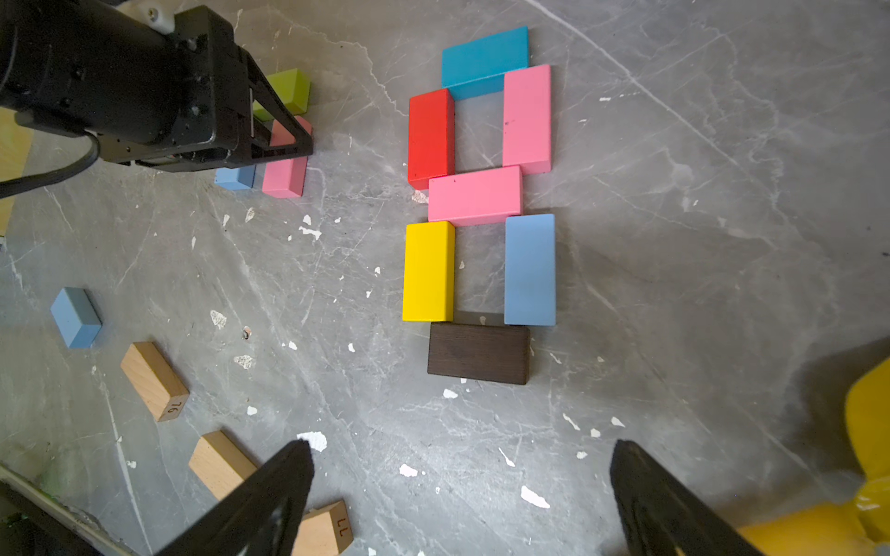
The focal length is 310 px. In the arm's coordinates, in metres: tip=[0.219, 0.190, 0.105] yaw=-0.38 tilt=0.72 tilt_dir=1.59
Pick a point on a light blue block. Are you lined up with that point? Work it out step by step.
Light blue block: pixel (530, 273)
Spot straight below the gripper: (510, 402)
Gap right in the picture ≈ 0.015 m
Gap up in the picture ≈ 0.070 m
Picture right, in the arm's axes = (cos(yaw), sin(yaw)) = (cos(-0.38), sin(-0.38)) = (0.929, -0.371)
Picture up, in the arm's axes = (-sin(yaw), cos(yaw)) = (0.371, 0.929)
Move = gap right * picture right + gap up * picture up = 0.015 * (0.929, -0.371) + 0.070 * (0.371, 0.929) = (0.040, 0.059) m
Target = tip + move = (0.219, 0.190) + (0.040, 0.059) = (0.259, 0.249) m
Length of the move = sqrt(0.040^2 + 0.059^2) = 0.071 m
Lined up (within 0.02 m)? 0.071 >= 0.02, so no
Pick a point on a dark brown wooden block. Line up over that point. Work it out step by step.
Dark brown wooden block: pixel (474, 352)
Spot straight below the gripper: (510, 402)
Gap right in the picture ≈ -0.017 m
Gap up in the picture ≈ 0.027 m
Picture right, in the arm's axes = (cos(yaw), sin(yaw)) = (cos(-0.38), sin(-0.38)) = (0.929, -0.371)
Picture up, in the arm's axes = (-sin(yaw), cos(yaw)) = (0.371, 0.929)
Move = gap right * picture right + gap up * picture up = -0.017 * (0.929, -0.371) + 0.027 * (0.371, 0.929) = (-0.006, 0.031) m
Target = tip + move = (0.219, 0.190) + (-0.006, 0.031) = (0.213, 0.221) m
Length of the move = sqrt((-0.006)^2 + 0.031^2) = 0.032 m
Lined up already (within 0.02 m)? 0.032 >= 0.02, so no
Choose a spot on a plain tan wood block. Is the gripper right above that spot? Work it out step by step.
Plain tan wood block: pixel (162, 390)
Spot straight below the gripper: (510, 402)
Gap right in the picture ≈ -0.285 m
Gap up in the picture ≈ -0.005 m (as if seen from straight overhead; perspective puts the point's pixel above the landing spot)
Picture right, in the arm's axes = (cos(yaw), sin(yaw)) = (cos(-0.38), sin(-0.38)) = (0.929, -0.371)
Picture up, in the arm's axes = (-sin(yaw), cos(yaw)) = (0.371, 0.929)
Move = gap right * picture right + gap up * picture up = -0.285 * (0.929, -0.371) + (-0.005) * (0.371, 0.929) = (-0.267, 0.101) m
Target = tip + move = (0.219, 0.190) + (-0.267, 0.101) = (-0.048, 0.291) m
Length of the move = sqrt((-0.267)^2 + 0.101^2) = 0.285 m
Lined up (within 0.02 m)? 0.285 >= 0.02, so no
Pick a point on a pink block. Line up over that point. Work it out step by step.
Pink block: pixel (526, 84)
Spot straight below the gripper: (510, 402)
Gap right in the picture ≈ 0.018 m
Gap up in the picture ≈ 0.182 m
Picture right, in the arm's axes = (cos(yaw), sin(yaw)) = (cos(-0.38), sin(-0.38)) = (0.929, -0.371)
Picture up, in the arm's axes = (-sin(yaw), cos(yaw)) = (0.371, 0.929)
Move = gap right * picture right + gap up * picture up = 0.018 * (0.929, -0.371) + 0.182 * (0.371, 0.929) = (0.084, 0.162) m
Target = tip + move = (0.219, 0.190) + (0.084, 0.162) = (0.303, 0.352) m
Length of the move = sqrt(0.084^2 + 0.162^2) = 0.182 m
Lined up already (within 0.02 m)? 0.182 >= 0.02, so no
